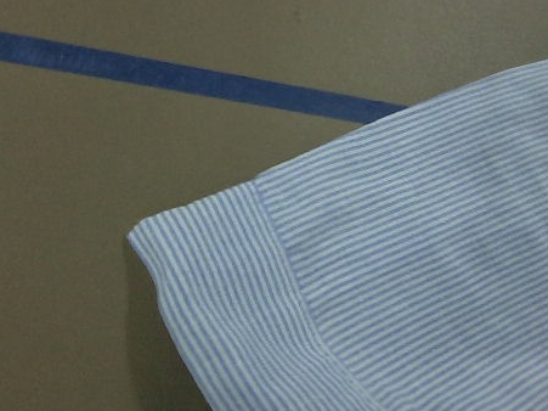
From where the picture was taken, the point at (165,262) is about 6.3 inches away.
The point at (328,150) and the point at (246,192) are 1.3 inches apart.
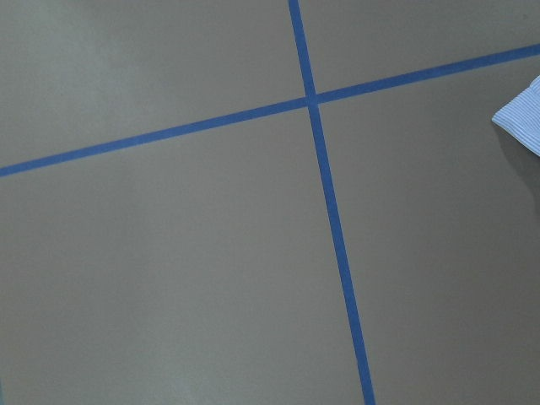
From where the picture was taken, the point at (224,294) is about 15.5 inches away.
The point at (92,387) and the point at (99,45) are 14.4 inches apart.
